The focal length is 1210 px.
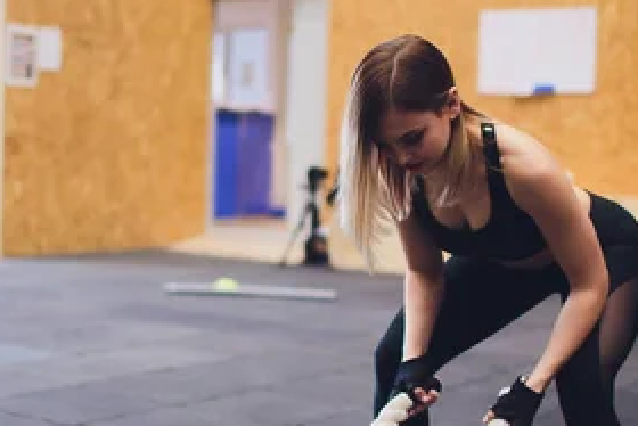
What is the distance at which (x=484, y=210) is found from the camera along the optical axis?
209cm

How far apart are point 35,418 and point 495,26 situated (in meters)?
5.51

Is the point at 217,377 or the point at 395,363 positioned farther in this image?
the point at 217,377

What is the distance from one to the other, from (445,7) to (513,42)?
0.59 meters

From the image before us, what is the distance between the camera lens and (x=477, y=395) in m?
4.37

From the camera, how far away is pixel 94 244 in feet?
30.0

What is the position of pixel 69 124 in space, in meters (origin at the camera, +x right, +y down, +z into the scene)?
(-1.83, -0.65, 8.86)

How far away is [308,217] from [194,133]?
1216 mm

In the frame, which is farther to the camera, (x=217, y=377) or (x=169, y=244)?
(x=169, y=244)

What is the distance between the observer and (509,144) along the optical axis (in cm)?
203

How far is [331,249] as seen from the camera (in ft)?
29.2

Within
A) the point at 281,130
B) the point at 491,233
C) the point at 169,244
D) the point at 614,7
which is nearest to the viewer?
the point at 491,233

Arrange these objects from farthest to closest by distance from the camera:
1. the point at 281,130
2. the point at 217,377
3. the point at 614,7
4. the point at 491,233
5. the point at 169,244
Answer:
the point at 281,130
the point at 169,244
the point at 614,7
the point at 217,377
the point at 491,233

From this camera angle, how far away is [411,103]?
6.28ft

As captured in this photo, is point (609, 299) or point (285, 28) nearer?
point (609, 299)

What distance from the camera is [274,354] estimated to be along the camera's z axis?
16.6 ft

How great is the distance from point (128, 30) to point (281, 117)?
3742 millimetres

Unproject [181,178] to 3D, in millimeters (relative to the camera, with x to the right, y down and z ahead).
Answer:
(-1119, -277, 9809)

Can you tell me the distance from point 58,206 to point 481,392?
512 cm

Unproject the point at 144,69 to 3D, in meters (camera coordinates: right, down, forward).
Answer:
(-1.36, -1.12, 9.42)

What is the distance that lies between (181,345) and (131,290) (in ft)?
6.18

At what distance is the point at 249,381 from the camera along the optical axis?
4454 mm

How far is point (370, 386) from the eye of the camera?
4.50 m
